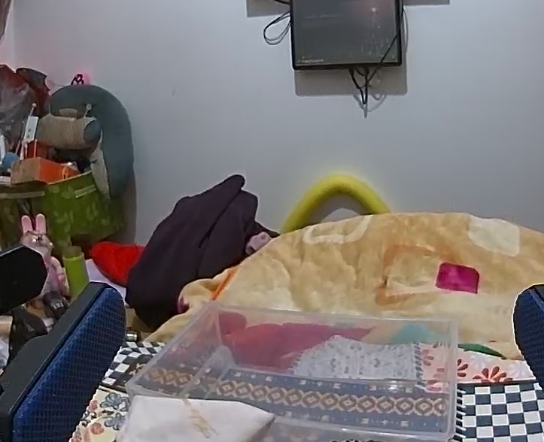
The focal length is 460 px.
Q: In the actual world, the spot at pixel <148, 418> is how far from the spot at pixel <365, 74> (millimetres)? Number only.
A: 1506
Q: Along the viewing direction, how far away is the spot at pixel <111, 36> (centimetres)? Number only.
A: 185.8
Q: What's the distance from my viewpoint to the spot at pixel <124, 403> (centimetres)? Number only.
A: 44.8
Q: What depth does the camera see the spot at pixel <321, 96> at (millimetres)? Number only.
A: 1672
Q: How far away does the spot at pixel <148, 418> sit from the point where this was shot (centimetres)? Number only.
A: 32.1
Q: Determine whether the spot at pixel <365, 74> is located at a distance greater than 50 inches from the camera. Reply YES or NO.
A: YES
